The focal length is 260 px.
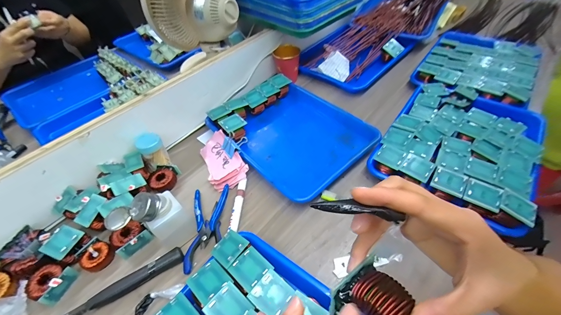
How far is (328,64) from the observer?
2.274 ft

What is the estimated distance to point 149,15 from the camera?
1.990ft

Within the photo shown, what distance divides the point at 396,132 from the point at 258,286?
372 mm

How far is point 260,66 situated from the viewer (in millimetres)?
696

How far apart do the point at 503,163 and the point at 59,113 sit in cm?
98.9

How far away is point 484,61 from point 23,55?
1247 mm

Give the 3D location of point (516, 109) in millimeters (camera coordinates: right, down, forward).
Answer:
(516, -105, 569)

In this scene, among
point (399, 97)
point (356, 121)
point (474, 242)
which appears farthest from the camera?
point (399, 97)

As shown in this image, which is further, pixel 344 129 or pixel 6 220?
pixel 344 129

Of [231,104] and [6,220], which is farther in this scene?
[231,104]

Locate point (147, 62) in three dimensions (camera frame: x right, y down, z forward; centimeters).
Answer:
(-42.7, -30.5, 83.7)

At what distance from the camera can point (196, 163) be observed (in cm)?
55.9

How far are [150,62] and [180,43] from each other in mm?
236

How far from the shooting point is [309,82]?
0.747 m

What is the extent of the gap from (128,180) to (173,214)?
0.502 feet

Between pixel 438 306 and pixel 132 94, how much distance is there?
741 mm

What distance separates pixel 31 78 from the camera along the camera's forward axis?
90.2 centimetres

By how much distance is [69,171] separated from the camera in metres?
0.452

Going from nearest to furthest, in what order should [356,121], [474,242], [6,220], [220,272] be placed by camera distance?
[474,242], [220,272], [6,220], [356,121]

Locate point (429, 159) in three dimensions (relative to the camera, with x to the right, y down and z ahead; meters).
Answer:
(0.260, 0.004, 0.455)

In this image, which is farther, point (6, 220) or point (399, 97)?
point (399, 97)

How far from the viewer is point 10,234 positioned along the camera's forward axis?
1.369 feet

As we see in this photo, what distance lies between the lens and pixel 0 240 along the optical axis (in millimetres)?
411
